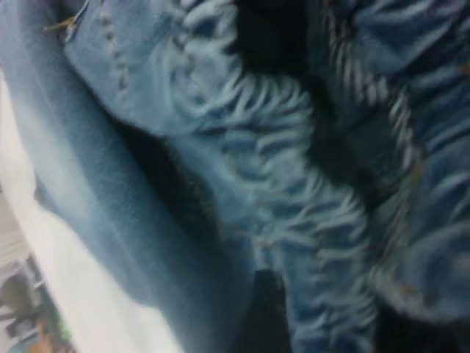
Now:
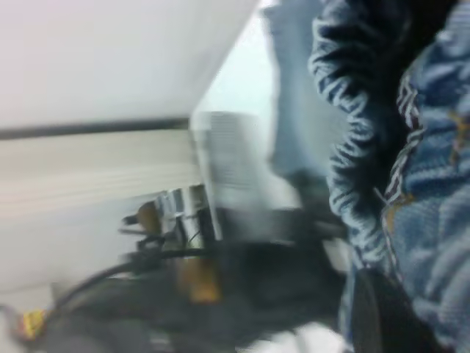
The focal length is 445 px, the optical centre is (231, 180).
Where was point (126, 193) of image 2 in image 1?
out of view
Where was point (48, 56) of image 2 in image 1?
out of view
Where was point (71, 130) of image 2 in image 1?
out of view
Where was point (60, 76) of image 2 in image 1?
out of view
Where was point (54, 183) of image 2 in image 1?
out of view
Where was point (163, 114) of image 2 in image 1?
out of view
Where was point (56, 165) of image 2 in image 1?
out of view
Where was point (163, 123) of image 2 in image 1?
out of view
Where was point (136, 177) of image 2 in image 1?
out of view
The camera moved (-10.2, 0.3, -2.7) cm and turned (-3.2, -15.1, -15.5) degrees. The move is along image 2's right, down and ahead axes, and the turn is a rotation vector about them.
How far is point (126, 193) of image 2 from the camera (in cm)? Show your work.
Match in image 1: out of view, so can't triangulate
Estimated depth: about 103.2 cm
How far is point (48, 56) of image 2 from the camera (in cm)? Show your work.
Match in image 1: out of view, so can't triangulate
Estimated depth: about 67.1 cm
